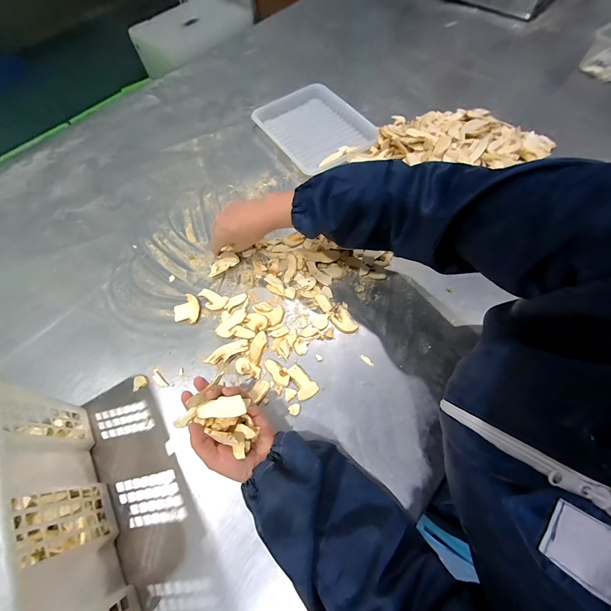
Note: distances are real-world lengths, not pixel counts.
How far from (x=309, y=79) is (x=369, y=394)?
2.727 feet

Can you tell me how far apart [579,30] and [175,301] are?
4.366 ft

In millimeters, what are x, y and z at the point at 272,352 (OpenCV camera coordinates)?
(-50, 72, 426)

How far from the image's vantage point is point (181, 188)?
594 millimetres

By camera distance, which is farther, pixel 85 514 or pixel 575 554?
pixel 85 514

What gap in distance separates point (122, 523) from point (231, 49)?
1.16 meters

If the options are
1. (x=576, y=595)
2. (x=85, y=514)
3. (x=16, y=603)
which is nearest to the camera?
(x=576, y=595)

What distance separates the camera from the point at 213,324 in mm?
448

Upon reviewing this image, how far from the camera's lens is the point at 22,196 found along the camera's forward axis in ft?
1.97

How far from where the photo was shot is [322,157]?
612 millimetres

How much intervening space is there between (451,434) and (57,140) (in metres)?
1.00

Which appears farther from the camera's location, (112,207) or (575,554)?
(112,207)

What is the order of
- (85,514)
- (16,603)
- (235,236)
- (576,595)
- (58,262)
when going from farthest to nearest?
(58,262) → (235,236) → (85,514) → (16,603) → (576,595)

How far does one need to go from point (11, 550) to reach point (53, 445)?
0.11 m

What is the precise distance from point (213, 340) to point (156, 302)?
0.416ft

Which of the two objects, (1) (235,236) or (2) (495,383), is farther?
(1) (235,236)

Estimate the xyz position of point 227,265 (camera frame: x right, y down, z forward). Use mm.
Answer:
(-138, -71, 488)

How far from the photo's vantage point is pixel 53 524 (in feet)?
0.88

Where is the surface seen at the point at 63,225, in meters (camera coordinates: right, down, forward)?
(-0.492, -0.163, 0.565)

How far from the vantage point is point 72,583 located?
0.25m

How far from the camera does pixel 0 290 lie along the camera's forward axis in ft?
1.62

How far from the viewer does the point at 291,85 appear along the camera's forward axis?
76.0 cm

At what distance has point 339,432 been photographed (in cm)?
37.8
